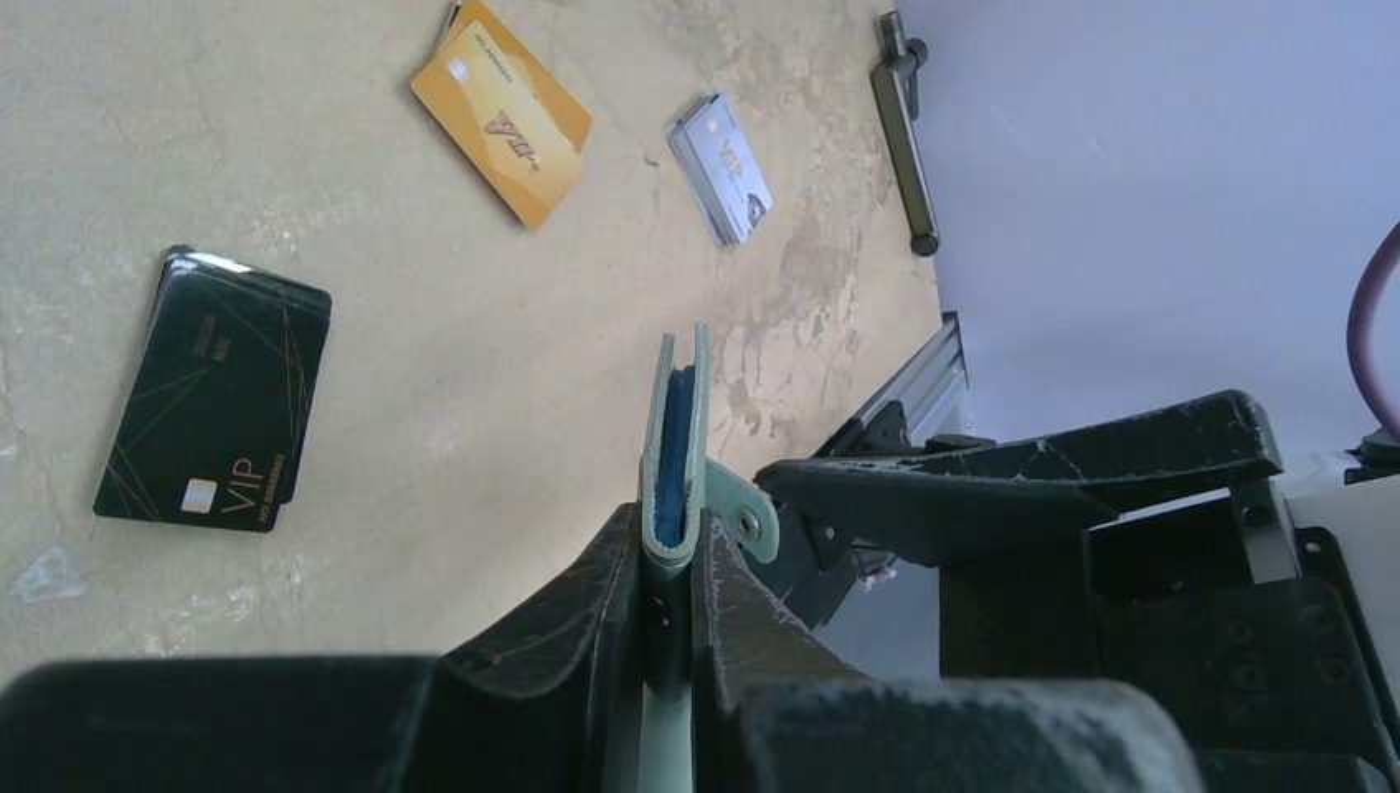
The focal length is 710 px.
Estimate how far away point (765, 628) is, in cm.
8.2
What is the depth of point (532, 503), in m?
0.37
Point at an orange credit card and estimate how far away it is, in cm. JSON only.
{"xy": [512, 116], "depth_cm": 34.7}
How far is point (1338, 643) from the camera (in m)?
0.14
